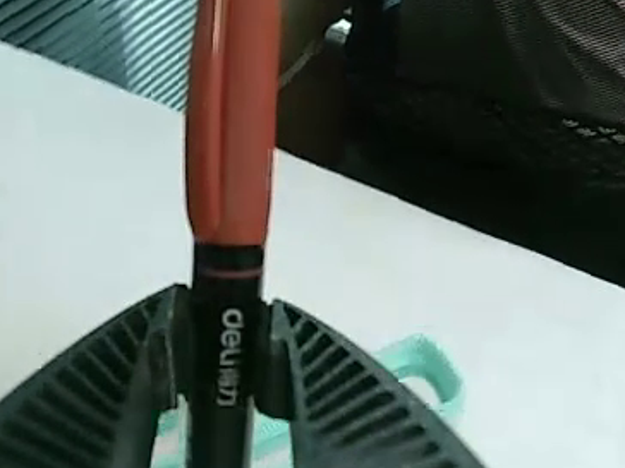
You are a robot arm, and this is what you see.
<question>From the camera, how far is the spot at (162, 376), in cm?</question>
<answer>11.9 centimeters.</answer>
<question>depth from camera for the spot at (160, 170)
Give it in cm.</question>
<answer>62.0 centimeters.</answer>
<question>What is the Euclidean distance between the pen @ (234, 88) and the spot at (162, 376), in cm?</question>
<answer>4.7 centimeters.</answer>
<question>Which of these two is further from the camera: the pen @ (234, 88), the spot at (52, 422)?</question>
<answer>The pen @ (234, 88).</answer>
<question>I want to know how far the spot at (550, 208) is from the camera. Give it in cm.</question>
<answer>89.7 centimeters.</answer>
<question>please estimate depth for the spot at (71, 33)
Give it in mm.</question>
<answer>1115 millimeters.</answer>
